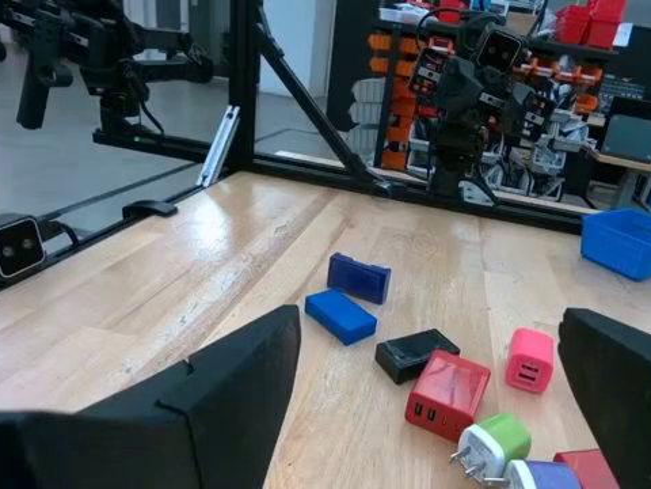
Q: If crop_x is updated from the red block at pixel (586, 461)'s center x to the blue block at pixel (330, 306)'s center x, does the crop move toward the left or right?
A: Left
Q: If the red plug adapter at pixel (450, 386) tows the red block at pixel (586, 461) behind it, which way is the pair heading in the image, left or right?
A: Left
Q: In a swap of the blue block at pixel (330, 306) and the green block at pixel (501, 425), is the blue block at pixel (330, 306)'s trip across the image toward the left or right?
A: Right
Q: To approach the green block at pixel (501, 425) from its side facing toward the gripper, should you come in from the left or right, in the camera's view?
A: Left
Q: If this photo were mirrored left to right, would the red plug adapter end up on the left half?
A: Yes
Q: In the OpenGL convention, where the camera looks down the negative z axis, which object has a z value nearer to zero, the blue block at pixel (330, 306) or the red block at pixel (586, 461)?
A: The red block
